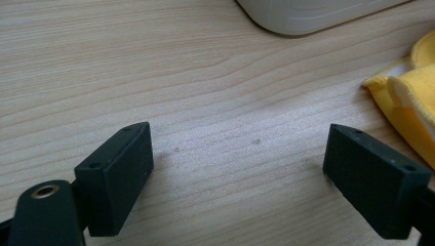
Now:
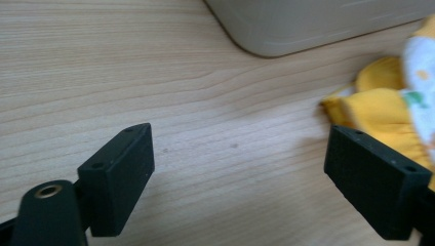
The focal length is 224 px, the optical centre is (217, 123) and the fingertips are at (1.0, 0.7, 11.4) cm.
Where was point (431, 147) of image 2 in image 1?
out of view
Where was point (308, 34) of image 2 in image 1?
[344, 3]
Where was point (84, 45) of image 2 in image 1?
[92, 39]
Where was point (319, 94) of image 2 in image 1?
[361, 76]
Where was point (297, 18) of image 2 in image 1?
out of view
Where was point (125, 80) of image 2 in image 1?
[134, 73]
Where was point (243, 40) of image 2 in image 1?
[263, 19]
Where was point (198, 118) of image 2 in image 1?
[214, 111]
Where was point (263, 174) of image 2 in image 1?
[291, 176]
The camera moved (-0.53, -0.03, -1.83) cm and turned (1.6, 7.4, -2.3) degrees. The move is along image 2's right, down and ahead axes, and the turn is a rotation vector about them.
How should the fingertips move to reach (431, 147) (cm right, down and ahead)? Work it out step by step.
Same point in image 1: out of view, so can't triangulate
Depth ~ 11.1 cm
Right of the camera = (x - centre x) * depth / focal length = (431 - 217) * 11.1 / 224 = 10.6 cm
Down from the camera = (y - centre y) * depth / focal length = (147 - 123) * 11.1 / 224 = 1.2 cm
Offset = (right, down, depth) - fingertips = (10.6, 1.2, 11.1) - (1.0, 0.7, 11.4) = (9.6, 0.5, -0.3) cm
If I closed now, would that point be between the fingertips? no
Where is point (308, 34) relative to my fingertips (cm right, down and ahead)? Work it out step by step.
Same point in image 1: (344, 3)
Lens distortion: small
Corrected for the turn = (344, 3) rotated by (-1.6, -7.4, 2.3) degrees = (311, 22)
Disparity in y = 22 - 34 = -12 px
Pixels from centre = 22 - 123 = -101 px
Depth = (focal length * move down - pixels from centre * move ahead) / disparity = (224 * (-0.03) - (-101) * (-1.83)) / (-12) = (-6.72 - 184.83) / (-12) = -191.55 / (-12) = 16.0 cm
Right of the camera = (x - centre x) * depth / focal length = (308 - 217) * 16.0 / 224 = 6.5 cm
Down from the camera = (y - centre y) * depth / focal length = (34 - 123) * 16.0 / 224 = -6.4 cm
Offset = (right, down, depth) - fingertips = (6.5, -6.4, 16.0) - (1.0, 0.7, 11.4) = (5.5, -7.1, 4.6) cm
If I closed now, would that point be between the fingertips? no
